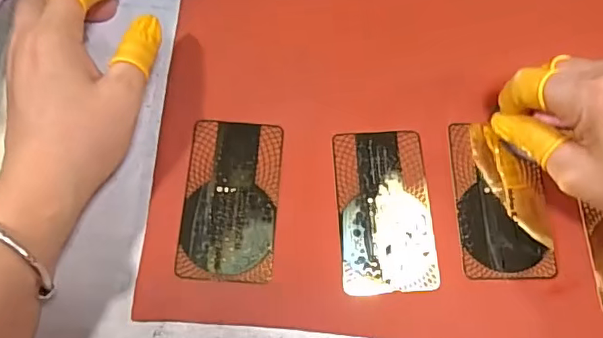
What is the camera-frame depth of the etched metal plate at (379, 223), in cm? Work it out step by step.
Edges: (380, 132), (392, 292)
Physical size across the view ≈ 8.5 cm
Size in pixels = √((392 − 380)² + (292 − 132)²) = 160 px
Focal length ≈ 530 px
Depth = focal length × physical size / size in pixels = 530 × 8.5 / 160 = 28.2 cm
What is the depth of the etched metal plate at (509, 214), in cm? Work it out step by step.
Edges: (488, 126), (507, 279)
Physical size across the view ≈ 8.3 cm
Size in pixels = √((507 − 488)² + (279 − 126)²) = 154 px
Depth = focal length × physical size / size in pixels = 530 × 8.3 / 154 = 28.6 cm
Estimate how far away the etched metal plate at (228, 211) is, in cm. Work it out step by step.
Edges: (235, 122), (222, 281)
Physical size across the view ≈ 8.4 cm
Size in pixels = √((235 − 222)² + (281 − 122)²) = 160 px
Depth = focal length × physical size / size in pixels = 530 × 8.4 / 160 = 27.8 cm
